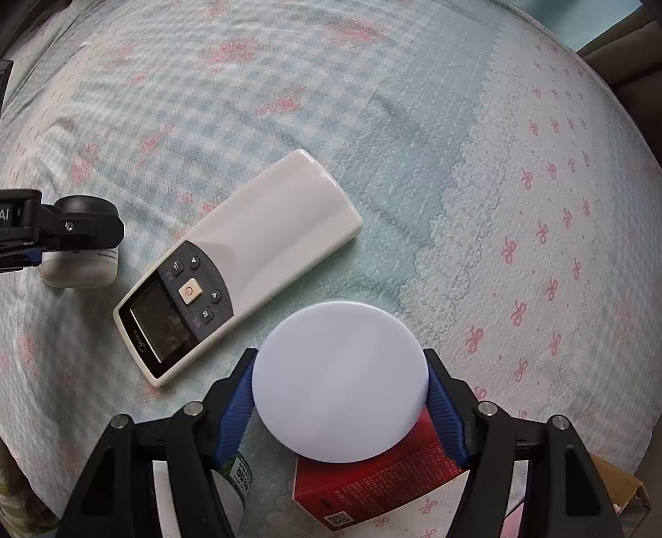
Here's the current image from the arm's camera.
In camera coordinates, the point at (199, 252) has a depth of 5.1 in.
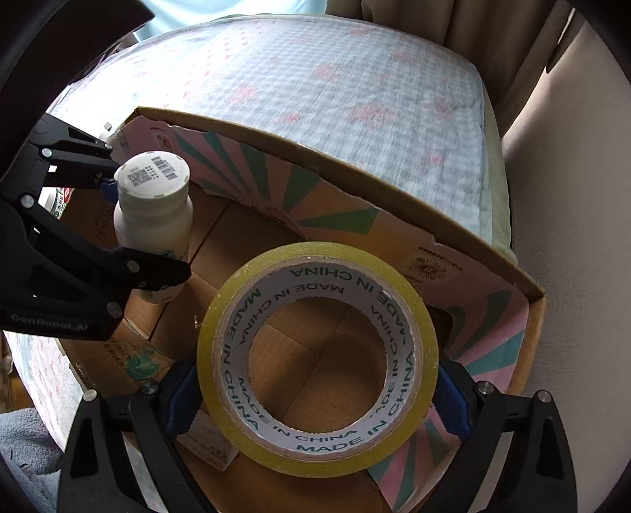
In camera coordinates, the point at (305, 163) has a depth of 4.2 in.
